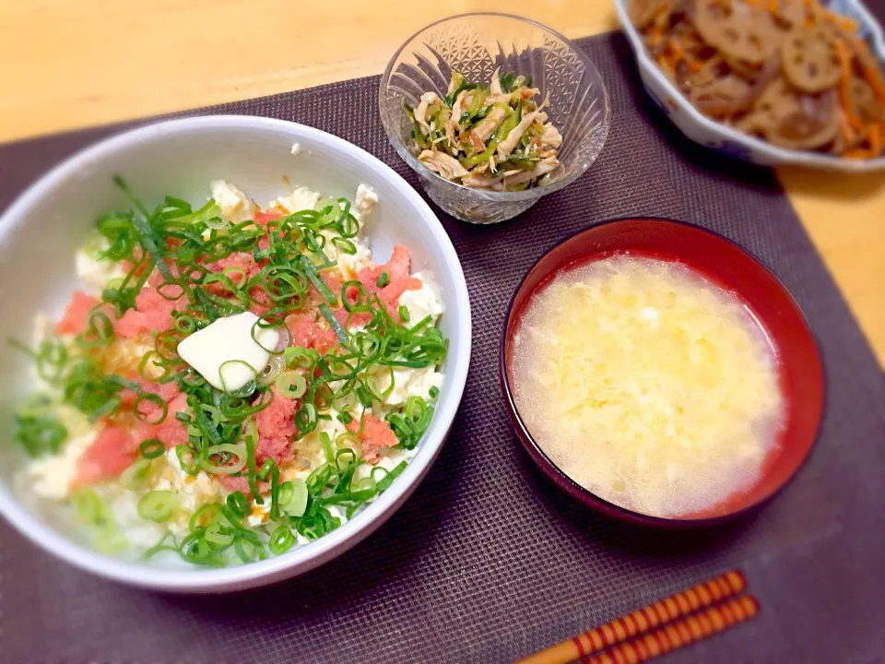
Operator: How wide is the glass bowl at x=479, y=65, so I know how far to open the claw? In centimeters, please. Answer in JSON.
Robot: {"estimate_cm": 9.4}
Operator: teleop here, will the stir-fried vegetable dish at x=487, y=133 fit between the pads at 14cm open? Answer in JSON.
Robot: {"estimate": true}
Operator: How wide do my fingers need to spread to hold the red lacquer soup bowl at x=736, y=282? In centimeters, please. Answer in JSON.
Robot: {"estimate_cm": 11.6}
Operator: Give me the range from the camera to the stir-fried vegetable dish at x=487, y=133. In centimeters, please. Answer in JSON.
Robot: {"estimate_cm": 27.9}
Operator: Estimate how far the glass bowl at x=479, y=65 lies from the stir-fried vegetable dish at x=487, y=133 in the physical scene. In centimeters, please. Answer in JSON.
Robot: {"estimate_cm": 4.6}
